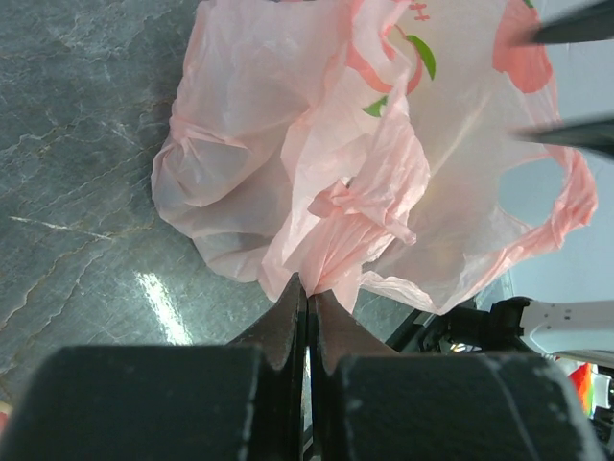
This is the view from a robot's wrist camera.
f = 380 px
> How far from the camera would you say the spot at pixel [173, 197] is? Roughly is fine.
roughly 29 cm
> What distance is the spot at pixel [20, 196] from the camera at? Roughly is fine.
roughly 25 cm
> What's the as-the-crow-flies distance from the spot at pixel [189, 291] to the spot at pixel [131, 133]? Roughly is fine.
roughly 14 cm
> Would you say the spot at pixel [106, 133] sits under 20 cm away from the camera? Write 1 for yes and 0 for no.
0
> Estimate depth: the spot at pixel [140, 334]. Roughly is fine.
roughly 31 cm
